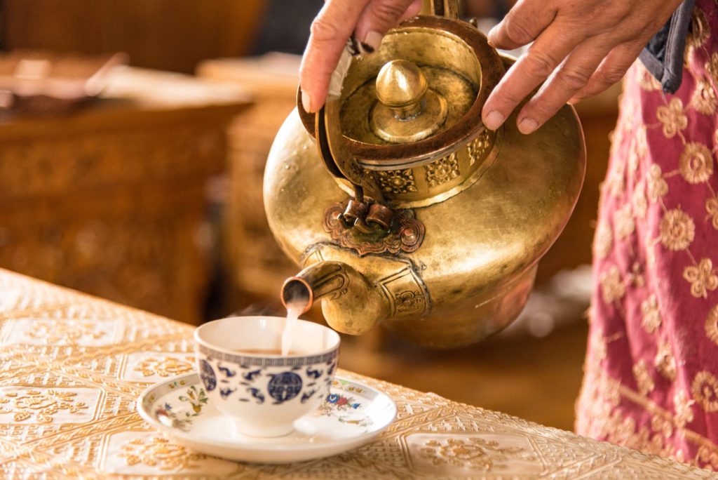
How wide is the porcelain teacup, for grasping purposes (m)? A rough figure will do. Leave out the unit.
=> 0.07
How long is the white saucer at (303, 444) at its longest point (m)? A rough figure will do. Leave out the unit.
=> 0.14
The teapot spout: how wide (m)? A rough figure will do. Leave out the unit.
=> 0.04
